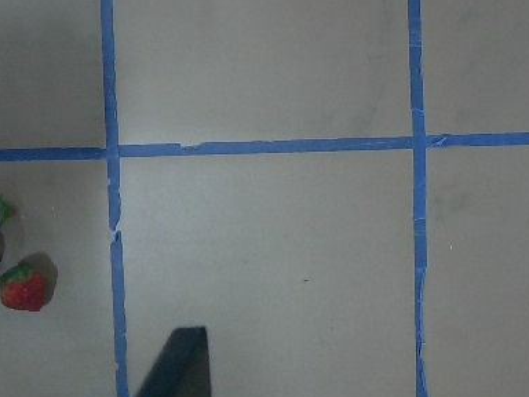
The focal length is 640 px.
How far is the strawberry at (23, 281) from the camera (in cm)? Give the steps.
Physical span ≈ 3.6 cm
Edges: (21, 310), (26, 262)
Apparent span = sqrt((26 - 21)^2 + (310 - 262)^2) = 48 px
Distance = focal length * physical span / apparent span = 640 * 3.6 / 48 = 48.0 cm
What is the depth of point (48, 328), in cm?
51.2
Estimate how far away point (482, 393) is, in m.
0.514
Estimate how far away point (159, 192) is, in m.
0.506
